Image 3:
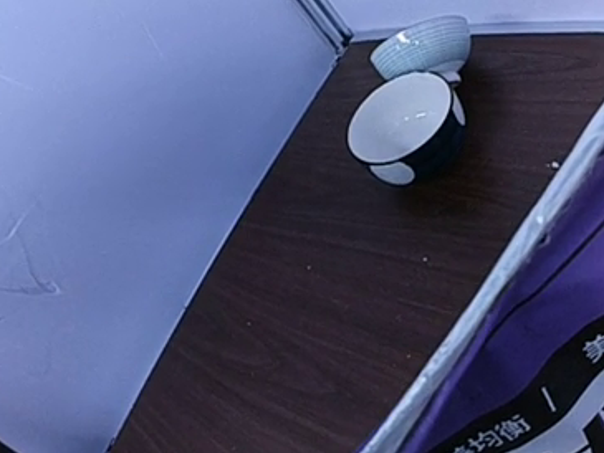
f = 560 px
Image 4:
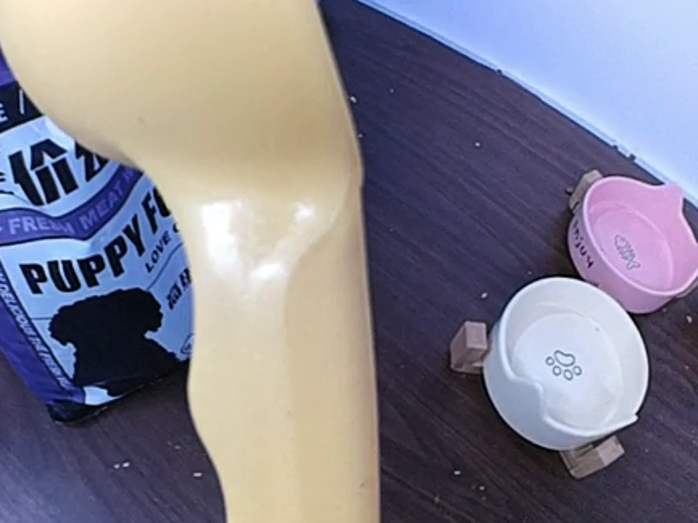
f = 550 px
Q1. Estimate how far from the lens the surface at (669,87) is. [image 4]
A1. 0.526 meters

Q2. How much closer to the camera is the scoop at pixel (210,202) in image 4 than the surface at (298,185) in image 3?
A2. 0.591 meters

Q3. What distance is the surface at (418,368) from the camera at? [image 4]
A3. 0.406 meters

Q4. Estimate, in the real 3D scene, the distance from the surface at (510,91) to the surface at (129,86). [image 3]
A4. 0.420 meters

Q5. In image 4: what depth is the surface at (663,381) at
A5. 0.427 meters

